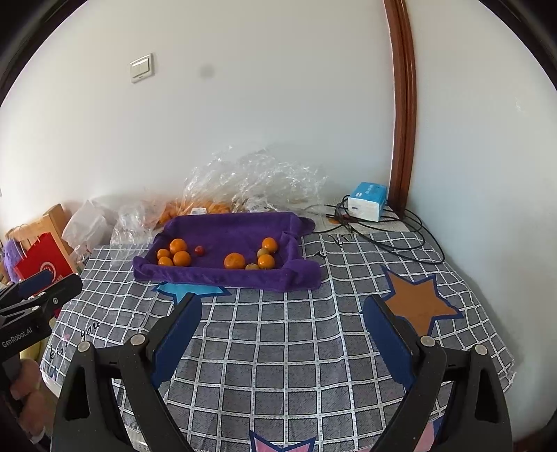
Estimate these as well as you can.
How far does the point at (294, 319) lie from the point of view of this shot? 32cm
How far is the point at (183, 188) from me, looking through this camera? 60cm
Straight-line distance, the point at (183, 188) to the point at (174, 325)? 61cm
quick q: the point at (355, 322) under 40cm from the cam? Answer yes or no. yes
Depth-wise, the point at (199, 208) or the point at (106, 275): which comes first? the point at (106, 275)
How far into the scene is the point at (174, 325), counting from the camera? 8cm
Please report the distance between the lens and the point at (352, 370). 23cm
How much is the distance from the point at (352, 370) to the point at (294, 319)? 12cm
